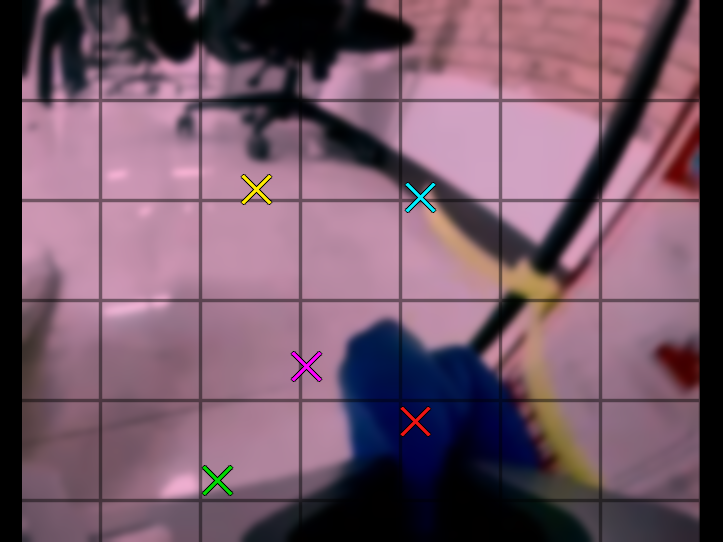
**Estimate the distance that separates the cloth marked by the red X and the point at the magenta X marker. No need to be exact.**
Measured in 3D, the distance from the cloth marked by the red X to the point at the magenta X marker is 161 mm.

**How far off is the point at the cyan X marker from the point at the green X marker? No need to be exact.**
The point at the green X marker and the point at the cyan X marker sit about 707 mm from each other.

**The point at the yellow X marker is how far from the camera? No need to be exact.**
The estimated depth of the point at the yellow X marker from the camera is 533 mm.

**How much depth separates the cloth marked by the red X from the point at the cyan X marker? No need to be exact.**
Along the optical axis, the point at the cyan X marker lies beyond the cloth marked by the red X by 625 mm.

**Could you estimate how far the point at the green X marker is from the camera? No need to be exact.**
As far as I can tell, the point at the green X marker is 138 mm from the camera.

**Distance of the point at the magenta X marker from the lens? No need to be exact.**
The camera's distance to the point at the magenta X marker comes out to 230 mm.

